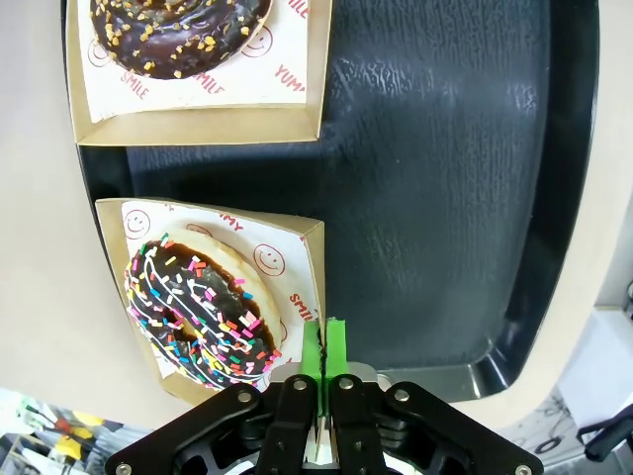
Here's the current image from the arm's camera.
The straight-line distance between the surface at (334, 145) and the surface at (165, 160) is 9.7 cm.
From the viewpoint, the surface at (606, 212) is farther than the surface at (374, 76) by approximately 3.6 cm.
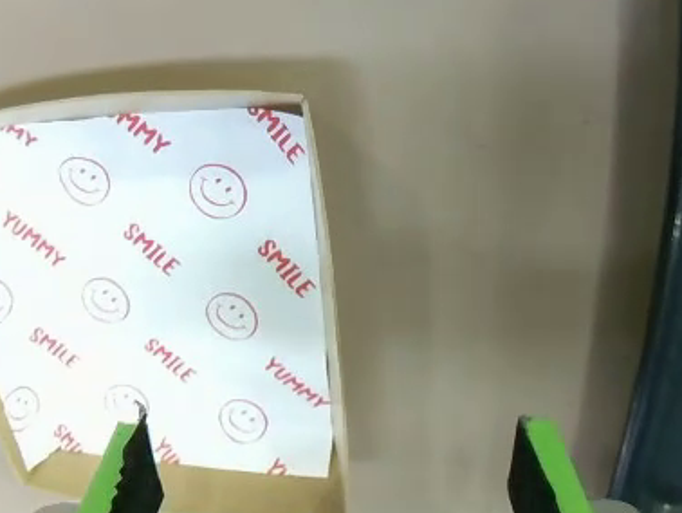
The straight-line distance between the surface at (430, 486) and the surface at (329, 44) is 15.9 cm.
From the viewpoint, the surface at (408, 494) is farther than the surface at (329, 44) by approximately 6.9 cm.
